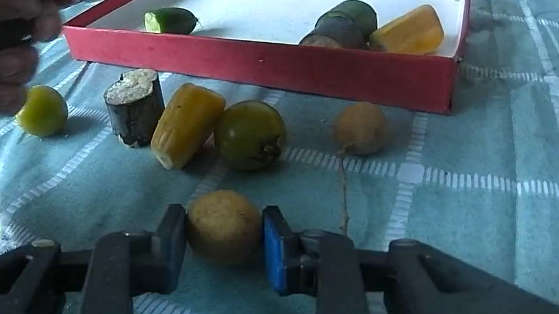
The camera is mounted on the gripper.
Looking at the small round brown fruit at pixel column 360, row 128, how wide is it in cm? Number only.

2.7

How wide does the hand have to open to take the green tomato at pixel column 251, row 133 in cm? Number only.

3.4

How far into the scene is the small round brown fruit at pixel column 360, row 128, counting from the camera in cm? Number only.

19.1

Depth estimate for the green tomato at pixel column 251, row 133, please. [cm] Number only.

19.0

